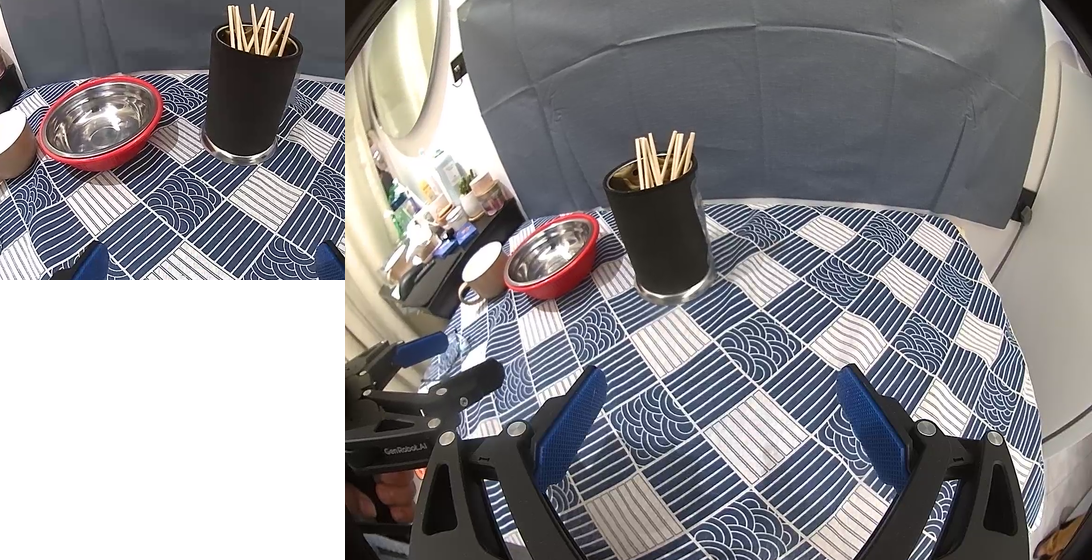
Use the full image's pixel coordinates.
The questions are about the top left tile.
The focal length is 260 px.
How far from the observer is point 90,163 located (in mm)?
294

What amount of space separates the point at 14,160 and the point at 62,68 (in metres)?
0.253

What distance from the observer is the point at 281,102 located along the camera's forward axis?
0.939 ft

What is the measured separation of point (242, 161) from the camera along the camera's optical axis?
13.30 inches

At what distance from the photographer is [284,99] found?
0.287 m

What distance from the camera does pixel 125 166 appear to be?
348 millimetres

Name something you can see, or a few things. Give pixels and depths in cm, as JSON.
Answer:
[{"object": "patterned tablecloth", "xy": [253, 191], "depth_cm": 30.7}]

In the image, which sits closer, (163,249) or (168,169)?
(163,249)

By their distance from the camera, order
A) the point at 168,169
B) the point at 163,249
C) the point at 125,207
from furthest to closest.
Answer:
the point at 168,169, the point at 125,207, the point at 163,249

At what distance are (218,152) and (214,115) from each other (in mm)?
57

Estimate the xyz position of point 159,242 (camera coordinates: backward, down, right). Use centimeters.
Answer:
(-26.9, 11.3, -1.7)

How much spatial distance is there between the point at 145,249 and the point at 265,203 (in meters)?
0.155

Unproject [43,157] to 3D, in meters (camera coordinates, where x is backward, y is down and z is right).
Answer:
(-0.364, 0.021, -0.202)

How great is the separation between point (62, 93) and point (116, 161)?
0.870 feet

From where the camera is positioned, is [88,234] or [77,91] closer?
[88,234]

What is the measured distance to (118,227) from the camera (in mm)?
284

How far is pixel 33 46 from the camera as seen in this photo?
1.498ft

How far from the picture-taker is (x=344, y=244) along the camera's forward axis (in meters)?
0.242
